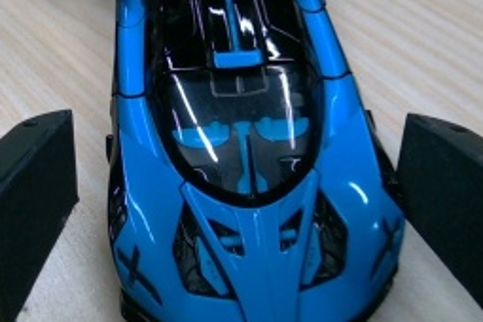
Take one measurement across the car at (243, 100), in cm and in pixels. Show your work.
True span ≈ 6.3 cm
Opposite edges: (113, 103), (359, 98)
Span in the image = √((359 - 113)² + (103 - 98)²) = 246 px
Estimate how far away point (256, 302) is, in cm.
8.6
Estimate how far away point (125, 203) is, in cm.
9.1
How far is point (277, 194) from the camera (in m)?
0.093
